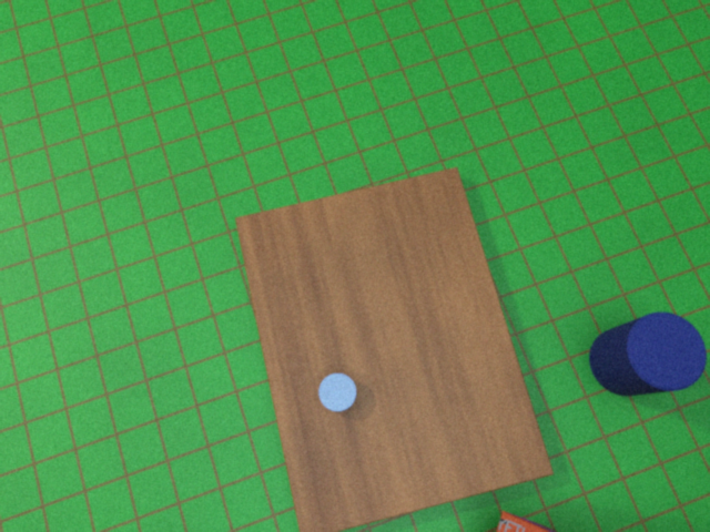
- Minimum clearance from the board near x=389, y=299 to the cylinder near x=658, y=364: 0.037 m
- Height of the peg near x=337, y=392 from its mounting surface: 0.010 m
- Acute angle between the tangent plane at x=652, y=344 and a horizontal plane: 0°
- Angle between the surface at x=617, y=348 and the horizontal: 90°
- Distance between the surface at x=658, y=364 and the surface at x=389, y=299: 0.122 m
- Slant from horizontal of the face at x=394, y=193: 0°
